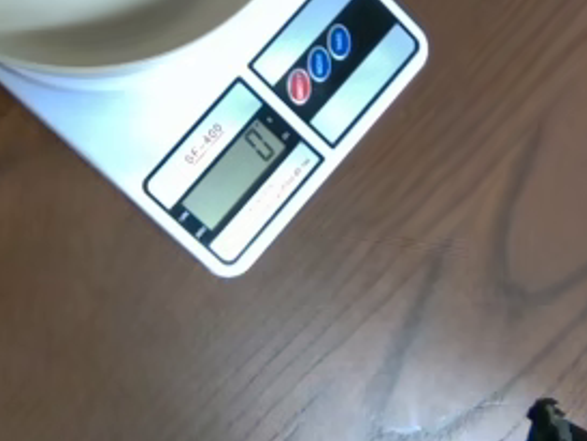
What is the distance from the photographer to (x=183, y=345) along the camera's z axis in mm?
324

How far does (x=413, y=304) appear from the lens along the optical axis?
349 millimetres

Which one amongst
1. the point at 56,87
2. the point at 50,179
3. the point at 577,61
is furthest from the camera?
the point at 577,61

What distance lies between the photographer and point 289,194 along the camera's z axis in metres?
0.32

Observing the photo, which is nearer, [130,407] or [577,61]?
[130,407]

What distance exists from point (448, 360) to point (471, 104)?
0.13 metres

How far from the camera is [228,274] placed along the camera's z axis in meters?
0.32

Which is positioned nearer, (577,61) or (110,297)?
(110,297)

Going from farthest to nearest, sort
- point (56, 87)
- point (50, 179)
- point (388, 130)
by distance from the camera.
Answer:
point (388, 130) > point (50, 179) > point (56, 87)

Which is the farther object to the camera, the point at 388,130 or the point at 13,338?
the point at 388,130

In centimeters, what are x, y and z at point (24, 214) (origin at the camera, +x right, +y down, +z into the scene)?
(-12.5, -0.3, 31.0)

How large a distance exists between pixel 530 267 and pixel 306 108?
0.14m

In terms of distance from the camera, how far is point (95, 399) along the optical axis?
313 mm

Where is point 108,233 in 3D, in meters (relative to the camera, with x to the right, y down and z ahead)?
(-0.087, 0.006, 0.319)

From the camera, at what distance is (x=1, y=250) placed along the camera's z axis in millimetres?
307

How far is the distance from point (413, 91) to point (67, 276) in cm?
19.0

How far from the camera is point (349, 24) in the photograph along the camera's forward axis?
1.087ft

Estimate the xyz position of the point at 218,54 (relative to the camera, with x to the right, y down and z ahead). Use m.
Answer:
(-0.035, -0.075, 0.313)

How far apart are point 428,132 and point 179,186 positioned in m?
0.13

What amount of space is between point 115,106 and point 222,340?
0.12 meters

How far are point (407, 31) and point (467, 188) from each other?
0.270 feet

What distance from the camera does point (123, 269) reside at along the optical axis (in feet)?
1.05

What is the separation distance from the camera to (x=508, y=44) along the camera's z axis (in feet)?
1.21
